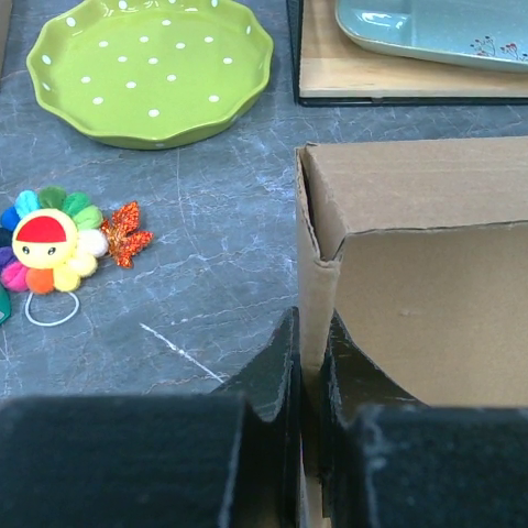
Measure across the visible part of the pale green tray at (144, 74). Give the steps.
Actual size ≈ 18.3 cm
Edges: (31, 74), (268, 74)
Apparent size = 268 - 31 = 237 px
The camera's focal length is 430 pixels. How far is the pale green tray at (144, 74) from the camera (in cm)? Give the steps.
Distance = focal length × actual size / apparent size = 430 × 18.3 / 237 = 33.2 cm
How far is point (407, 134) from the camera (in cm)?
35.8
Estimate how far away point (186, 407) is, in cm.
3.5
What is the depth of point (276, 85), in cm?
37.6
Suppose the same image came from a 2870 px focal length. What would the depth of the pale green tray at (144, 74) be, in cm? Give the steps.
Distance = focal length × actual size / apparent size = 2870 × 18.3 / 237 = 221.6 cm
